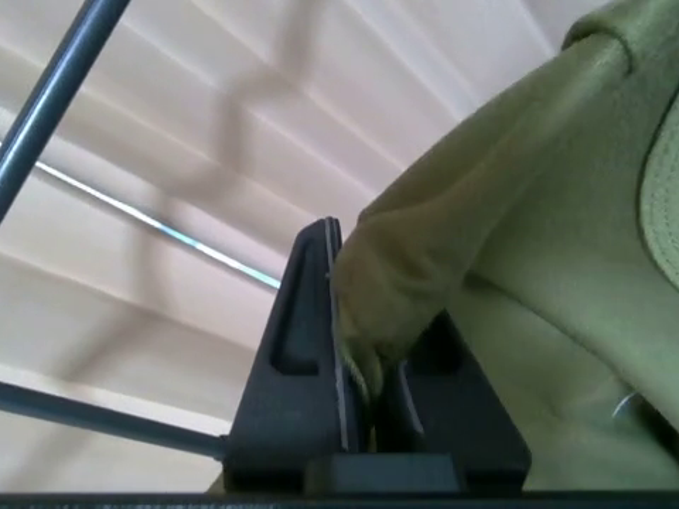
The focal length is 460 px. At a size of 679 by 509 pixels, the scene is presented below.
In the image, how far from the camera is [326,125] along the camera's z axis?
24.99 inches

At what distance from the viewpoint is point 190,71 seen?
0.513 m

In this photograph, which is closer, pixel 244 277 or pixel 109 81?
pixel 109 81

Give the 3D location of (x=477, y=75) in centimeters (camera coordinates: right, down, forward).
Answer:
(22.0, -28.7, 74.3)

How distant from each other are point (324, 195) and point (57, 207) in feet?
1.131

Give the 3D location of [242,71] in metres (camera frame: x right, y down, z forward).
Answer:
(-0.117, -0.222, 0.546)

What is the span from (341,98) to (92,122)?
321mm

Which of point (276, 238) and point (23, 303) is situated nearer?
point (23, 303)

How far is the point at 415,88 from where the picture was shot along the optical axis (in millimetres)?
686

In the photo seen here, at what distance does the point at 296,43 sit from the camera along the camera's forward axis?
1.847 feet

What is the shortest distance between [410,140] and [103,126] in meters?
0.434

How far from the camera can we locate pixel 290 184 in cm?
64.0

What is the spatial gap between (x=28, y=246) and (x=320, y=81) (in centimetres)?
41.4

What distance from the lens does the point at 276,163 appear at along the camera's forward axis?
62.3 centimetres

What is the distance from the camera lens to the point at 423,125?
71.9 centimetres

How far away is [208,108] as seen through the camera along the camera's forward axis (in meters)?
0.546

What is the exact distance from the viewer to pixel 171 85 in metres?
0.515

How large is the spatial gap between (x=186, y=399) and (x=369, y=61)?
54.4cm

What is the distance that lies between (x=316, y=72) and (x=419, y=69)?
17.2 centimetres

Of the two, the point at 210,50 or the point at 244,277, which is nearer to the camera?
the point at 210,50

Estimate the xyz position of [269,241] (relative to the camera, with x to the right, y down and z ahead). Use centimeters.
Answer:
(-10.3, -2.0, 66.6)
